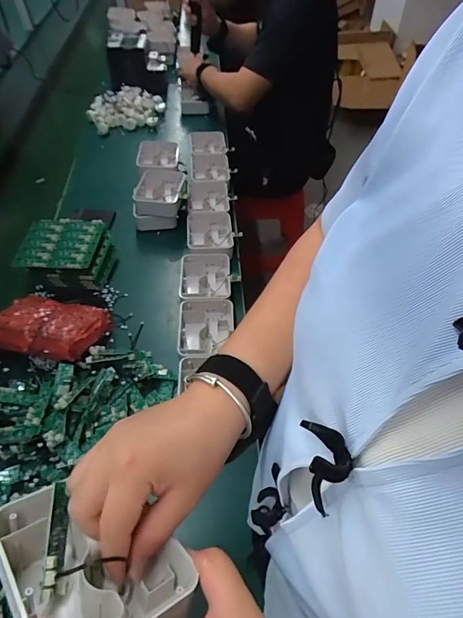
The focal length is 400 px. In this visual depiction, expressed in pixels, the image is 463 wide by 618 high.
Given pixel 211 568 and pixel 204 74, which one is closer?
pixel 211 568

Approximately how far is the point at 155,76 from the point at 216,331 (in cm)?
105.8

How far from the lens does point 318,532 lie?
215mm

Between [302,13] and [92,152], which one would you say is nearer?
[302,13]

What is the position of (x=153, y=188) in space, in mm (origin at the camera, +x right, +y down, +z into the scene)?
(-179, -279, 922)

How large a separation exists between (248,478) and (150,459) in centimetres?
23.5

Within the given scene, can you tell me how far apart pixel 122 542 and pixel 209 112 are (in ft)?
4.161

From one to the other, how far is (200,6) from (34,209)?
0.952 metres

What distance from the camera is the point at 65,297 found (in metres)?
0.847

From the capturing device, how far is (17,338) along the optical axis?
2.147 feet

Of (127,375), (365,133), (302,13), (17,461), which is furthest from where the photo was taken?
(365,133)

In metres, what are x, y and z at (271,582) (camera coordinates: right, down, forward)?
(0.035, 0.243, 0.356)

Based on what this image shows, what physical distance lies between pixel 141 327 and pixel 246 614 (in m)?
0.566

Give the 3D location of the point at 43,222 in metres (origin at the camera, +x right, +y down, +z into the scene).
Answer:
(-0.381, -0.175, 0.810)

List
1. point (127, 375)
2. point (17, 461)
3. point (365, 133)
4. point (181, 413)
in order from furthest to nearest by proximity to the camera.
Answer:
point (365, 133) > point (127, 375) > point (17, 461) > point (181, 413)

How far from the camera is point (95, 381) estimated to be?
642 millimetres

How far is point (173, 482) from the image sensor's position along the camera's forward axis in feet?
0.881

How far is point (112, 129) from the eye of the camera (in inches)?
47.54

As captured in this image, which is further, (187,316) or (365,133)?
(365,133)

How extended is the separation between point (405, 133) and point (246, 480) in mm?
389

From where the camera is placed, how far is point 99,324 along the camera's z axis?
0.719 meters

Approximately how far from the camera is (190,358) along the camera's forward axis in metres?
0.674

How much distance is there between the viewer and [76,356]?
0.652 metres
